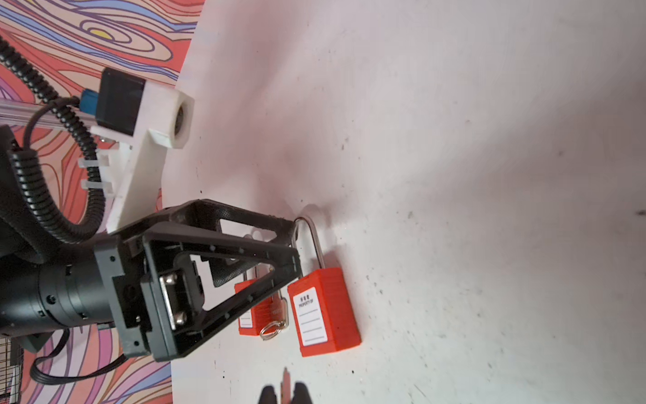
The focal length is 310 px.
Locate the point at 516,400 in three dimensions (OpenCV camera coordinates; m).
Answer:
(0.071, 0.070, 0.120)

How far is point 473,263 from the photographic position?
0.14 m

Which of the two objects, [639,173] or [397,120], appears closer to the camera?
[639,173]

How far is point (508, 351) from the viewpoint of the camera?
123 mm

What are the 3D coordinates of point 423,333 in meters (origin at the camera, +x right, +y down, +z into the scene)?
(0.046, 0.060, 0.150)

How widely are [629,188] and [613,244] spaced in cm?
1.6

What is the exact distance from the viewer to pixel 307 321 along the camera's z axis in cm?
19.0

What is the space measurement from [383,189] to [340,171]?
0.04 metres

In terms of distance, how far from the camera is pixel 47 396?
20.46 inches

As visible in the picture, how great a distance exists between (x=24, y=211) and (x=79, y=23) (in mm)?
482

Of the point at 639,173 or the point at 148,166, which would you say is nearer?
the point at 639,173

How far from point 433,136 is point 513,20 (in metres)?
0.04

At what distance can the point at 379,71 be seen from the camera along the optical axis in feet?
0.59

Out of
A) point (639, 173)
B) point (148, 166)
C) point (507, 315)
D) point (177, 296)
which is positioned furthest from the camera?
point (148, 166)

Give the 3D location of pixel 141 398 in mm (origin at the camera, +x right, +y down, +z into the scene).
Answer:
(-414, 418, 614)

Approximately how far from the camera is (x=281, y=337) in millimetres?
252

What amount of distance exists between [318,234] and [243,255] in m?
0.07

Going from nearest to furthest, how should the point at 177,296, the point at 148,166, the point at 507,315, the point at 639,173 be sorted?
the point at 639,173, the point at 507,315, the point at 177,296, the point at 148,166

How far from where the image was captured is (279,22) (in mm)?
267

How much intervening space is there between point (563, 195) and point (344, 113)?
0.12 meters

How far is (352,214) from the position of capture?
7.50 inches

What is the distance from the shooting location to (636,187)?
10.2 cm

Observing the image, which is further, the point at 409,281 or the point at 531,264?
the point at 409,281
